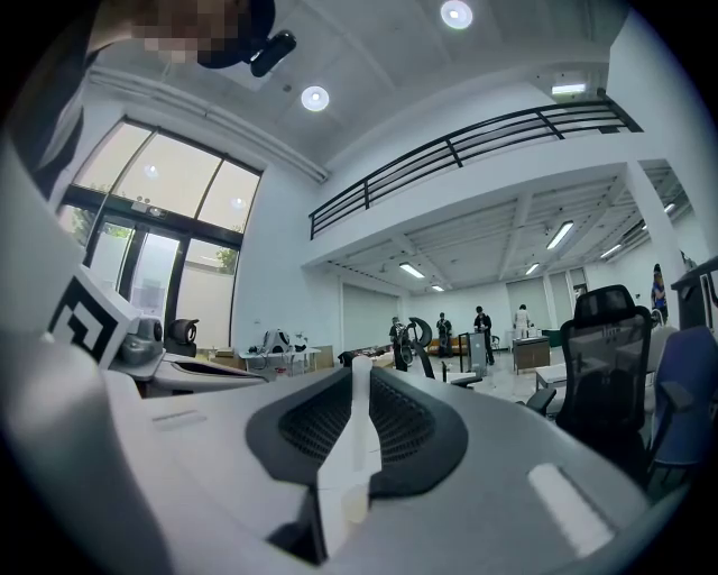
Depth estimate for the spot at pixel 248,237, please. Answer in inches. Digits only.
102.0
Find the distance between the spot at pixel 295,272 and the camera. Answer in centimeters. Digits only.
320.2
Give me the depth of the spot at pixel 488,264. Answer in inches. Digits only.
150.9
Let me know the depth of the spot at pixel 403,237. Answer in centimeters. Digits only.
267.5
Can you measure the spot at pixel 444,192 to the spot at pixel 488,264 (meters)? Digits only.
3.260
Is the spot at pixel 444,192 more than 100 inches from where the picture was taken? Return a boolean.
False
